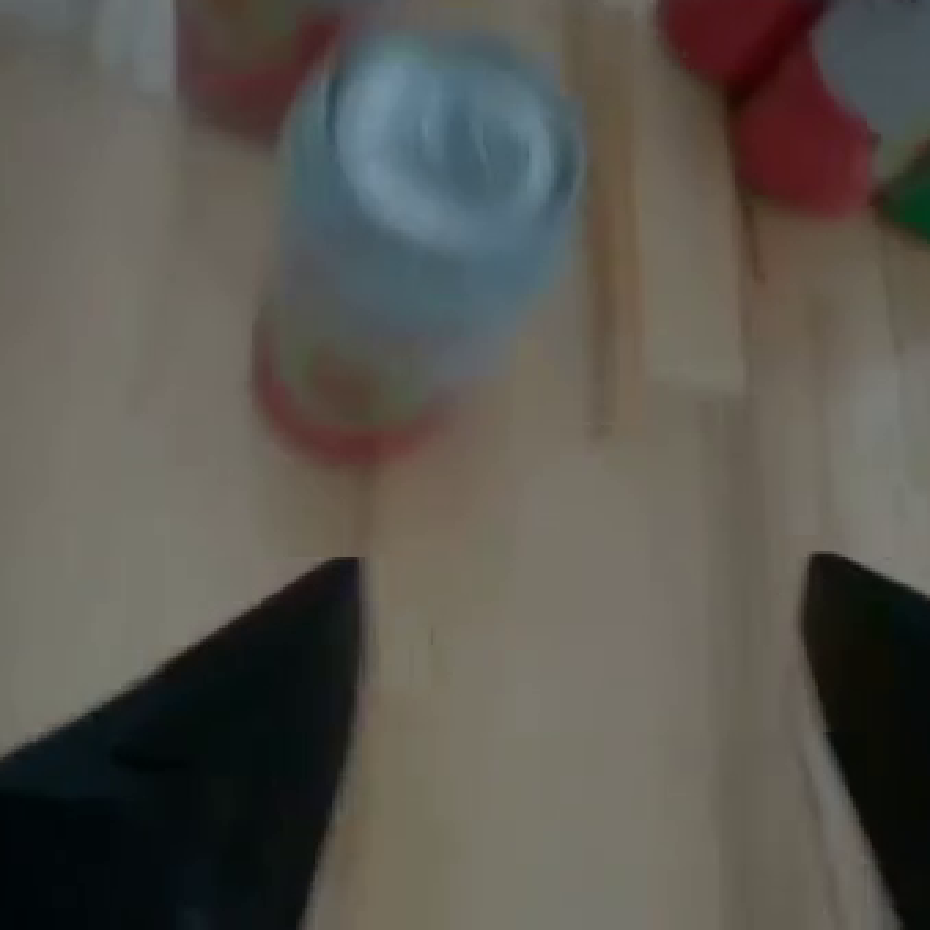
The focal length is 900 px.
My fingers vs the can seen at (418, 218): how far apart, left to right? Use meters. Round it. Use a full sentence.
The off-center distance of the can seen at (418, 218) from the gripper centerline is 0.02 m to the left.
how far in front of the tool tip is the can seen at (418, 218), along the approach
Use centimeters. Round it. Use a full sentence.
To be level with the can seen at (418, 218), the gripper must still advance 8 cm.
